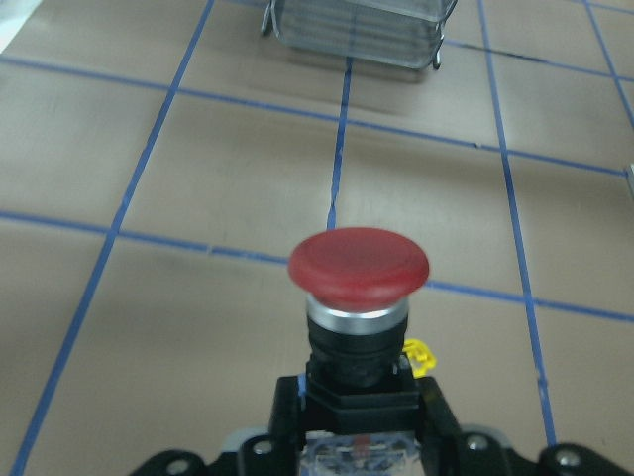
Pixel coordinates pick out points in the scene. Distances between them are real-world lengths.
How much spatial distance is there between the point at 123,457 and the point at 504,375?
0.363 metres

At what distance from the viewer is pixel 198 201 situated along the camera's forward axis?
1.676ft

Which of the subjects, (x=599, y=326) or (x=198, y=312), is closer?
(x=198, y=312)

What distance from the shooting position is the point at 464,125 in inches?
25.08

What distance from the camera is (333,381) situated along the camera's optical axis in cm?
14.5

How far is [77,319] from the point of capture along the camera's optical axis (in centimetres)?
42.9

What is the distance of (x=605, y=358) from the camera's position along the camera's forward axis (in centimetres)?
50.0

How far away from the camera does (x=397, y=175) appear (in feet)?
1.890

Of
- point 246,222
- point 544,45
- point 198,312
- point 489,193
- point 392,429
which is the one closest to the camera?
point 392,429

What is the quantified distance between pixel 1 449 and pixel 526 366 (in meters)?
0.483

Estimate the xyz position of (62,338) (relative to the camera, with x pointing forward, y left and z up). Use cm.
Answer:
(41.9, 23.7, -9.1)

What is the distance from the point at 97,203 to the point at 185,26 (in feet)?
0.987

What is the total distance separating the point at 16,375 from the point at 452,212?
0.475 m

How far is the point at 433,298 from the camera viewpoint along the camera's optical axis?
0.500 m

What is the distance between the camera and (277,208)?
1.718 ft

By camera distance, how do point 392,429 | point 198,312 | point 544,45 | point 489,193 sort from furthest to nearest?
point 544,45
point 489,193
point 198,312
point 392,429

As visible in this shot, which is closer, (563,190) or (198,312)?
(198,312)

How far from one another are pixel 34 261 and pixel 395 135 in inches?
17.18

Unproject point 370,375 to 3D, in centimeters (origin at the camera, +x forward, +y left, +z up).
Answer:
(14.4, -1.4, -4.3)

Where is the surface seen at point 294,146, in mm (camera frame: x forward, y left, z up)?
(570, 36, 113)

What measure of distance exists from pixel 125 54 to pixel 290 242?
0.339 m

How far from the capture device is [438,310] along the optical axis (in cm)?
49.4

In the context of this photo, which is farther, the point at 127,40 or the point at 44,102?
the point at 127,40
